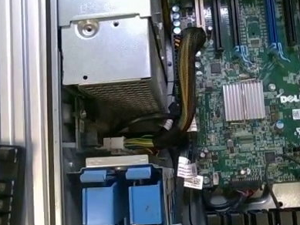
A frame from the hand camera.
Operator: Report the point-to-point distance between point [205, 129] and point [225, 24]. (Unit: cm) Just the number.
Robot: 12.5
Operator: Report the point-to-point distance between point [135, 184] and point [133, 0]. (Unit: cm) Just the number.
Robot: 12.8
Operator: Report the point-to-point distance between point [255, 41] and point [261, 10]. (Unit: cm) Just the number.
Robot: 3.8
Operator: Would you say point [133, 0] is behind point [255, 41], depth-wise, from the camera's view? (Y/N)
Robot: N
Operator: Estimate the distance from the camera to point [191, 126]. (Unit: cm) Just the number.
Robot: 28.8
Operator: Along the viewing direction, how far away is point [261, 10], in cm? Just the number.
Robot: 35.7
Operator: Depth reading at point [205, 129], in cm? Just the number.
Robot: 33.9
